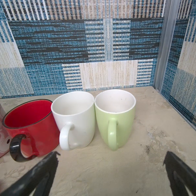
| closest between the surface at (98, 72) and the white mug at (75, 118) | white mug at (75, 118) |
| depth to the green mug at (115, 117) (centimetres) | 18.4 |
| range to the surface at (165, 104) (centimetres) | 35.4 |
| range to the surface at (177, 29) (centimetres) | 35.6 |
